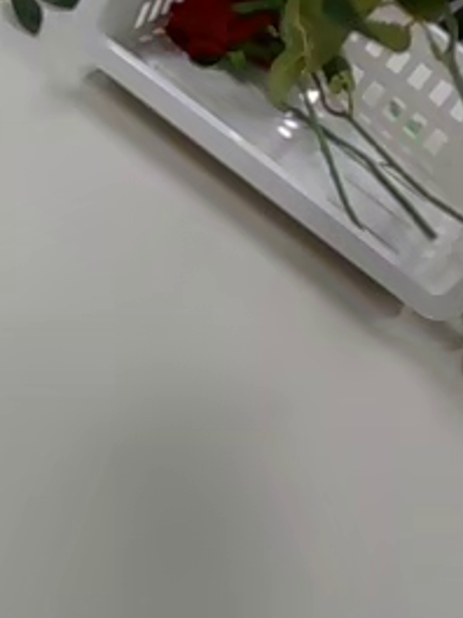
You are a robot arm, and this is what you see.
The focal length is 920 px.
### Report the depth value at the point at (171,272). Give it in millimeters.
Estimated at 605 millimeters.

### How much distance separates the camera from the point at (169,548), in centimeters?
About 46.4 centimeters.

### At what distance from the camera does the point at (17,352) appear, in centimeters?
Approximately 49.6 centimeters.

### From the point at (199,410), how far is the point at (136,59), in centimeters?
That's roughly 28.9 centimeters.

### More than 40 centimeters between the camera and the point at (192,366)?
yes

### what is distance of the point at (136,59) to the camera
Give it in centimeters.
Roughly 68.0 centimeters from the viewpoint.

